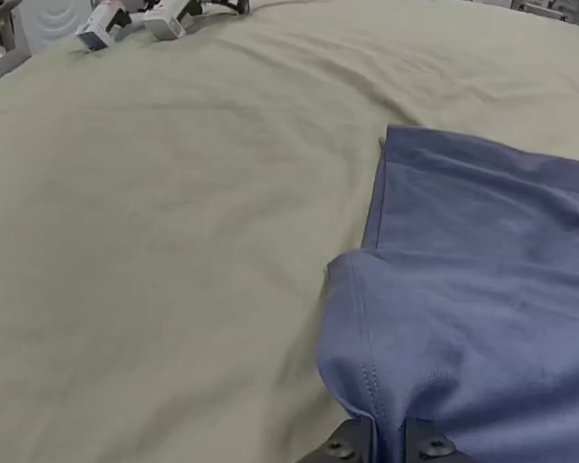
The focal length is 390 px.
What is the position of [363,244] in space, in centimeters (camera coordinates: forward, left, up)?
(23.9, -4.6, -0.8)

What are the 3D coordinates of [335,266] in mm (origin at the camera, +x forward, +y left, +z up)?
(218, -26, -20)

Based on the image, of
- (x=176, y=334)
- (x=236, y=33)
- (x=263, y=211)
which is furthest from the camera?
(x=236, y=33)

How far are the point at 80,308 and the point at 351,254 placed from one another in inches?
7.16

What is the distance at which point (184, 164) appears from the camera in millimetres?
334

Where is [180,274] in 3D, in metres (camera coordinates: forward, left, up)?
(0.245, 0.071, -0.027)

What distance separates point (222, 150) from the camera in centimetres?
34.2

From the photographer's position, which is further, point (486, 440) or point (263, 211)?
point (263, 211)

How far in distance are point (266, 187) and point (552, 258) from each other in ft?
0.687

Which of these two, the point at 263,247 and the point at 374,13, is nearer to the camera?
the point at 263,247

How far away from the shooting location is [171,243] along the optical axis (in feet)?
0.873

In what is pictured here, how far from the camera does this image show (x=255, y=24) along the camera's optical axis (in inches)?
25.37

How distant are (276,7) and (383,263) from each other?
73.1 centimetres

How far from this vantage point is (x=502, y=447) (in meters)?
0.126

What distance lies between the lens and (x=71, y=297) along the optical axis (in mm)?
244

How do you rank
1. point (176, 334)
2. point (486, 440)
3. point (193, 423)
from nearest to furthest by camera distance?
point (486, 440)
point (193, 423)
point (176, 334)

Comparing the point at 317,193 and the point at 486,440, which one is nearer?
the point at 486,440

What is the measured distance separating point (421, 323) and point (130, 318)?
0.560ft

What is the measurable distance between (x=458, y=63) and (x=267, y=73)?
0.846ft

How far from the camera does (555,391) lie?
0.437 feet

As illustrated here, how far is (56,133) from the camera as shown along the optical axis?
0.432 m

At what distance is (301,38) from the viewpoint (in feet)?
1.841

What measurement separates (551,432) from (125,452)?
204mm
